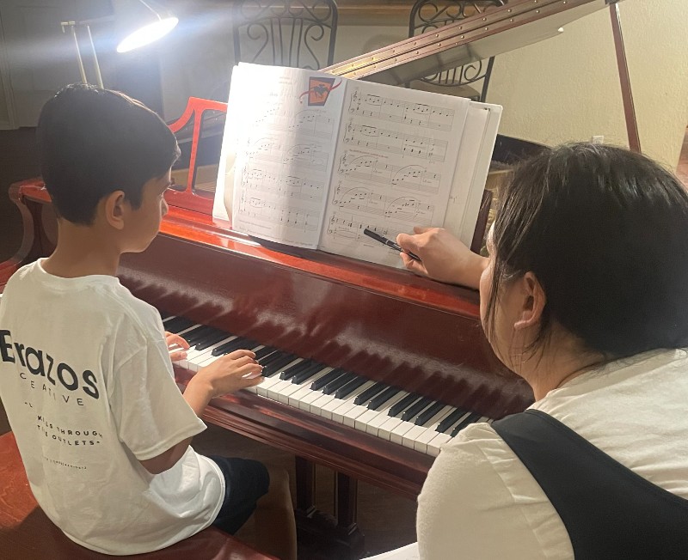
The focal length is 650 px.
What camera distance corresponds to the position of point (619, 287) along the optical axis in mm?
759

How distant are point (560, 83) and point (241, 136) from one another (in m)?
3.43

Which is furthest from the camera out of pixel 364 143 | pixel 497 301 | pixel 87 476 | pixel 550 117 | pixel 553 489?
pixel 550 117

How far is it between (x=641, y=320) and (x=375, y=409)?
2.49 ft

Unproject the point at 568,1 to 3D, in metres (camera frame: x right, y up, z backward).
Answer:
(0.53, 0.66, -1.53)

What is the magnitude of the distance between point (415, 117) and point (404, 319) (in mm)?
454

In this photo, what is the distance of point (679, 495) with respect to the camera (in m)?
0.66

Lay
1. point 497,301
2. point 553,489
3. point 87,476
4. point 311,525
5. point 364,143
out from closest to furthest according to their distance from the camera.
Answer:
point 553,489 → point 497,301 → point 87,476 → point 364,143 → point 311,525

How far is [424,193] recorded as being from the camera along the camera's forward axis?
1458mm

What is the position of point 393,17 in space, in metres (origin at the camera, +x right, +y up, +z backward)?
(0.37, 1.95, -4.80)

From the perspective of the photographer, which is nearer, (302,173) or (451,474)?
(451,474)

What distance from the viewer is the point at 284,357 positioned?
5.38 feet

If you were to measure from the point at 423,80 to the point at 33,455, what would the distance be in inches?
144

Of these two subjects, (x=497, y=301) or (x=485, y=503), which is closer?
(x=485, y=503)

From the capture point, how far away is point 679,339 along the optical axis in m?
0.81

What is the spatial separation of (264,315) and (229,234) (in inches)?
9.4

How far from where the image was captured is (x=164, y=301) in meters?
1.85

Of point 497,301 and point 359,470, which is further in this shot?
point 359,470

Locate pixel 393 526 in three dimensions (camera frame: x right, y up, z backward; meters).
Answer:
(0.18, -0.89, -2.32)

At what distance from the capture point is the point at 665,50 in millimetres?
4113

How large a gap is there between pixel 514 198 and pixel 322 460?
2.68 feet

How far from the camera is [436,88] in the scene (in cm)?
430

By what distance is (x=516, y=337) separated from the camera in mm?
890
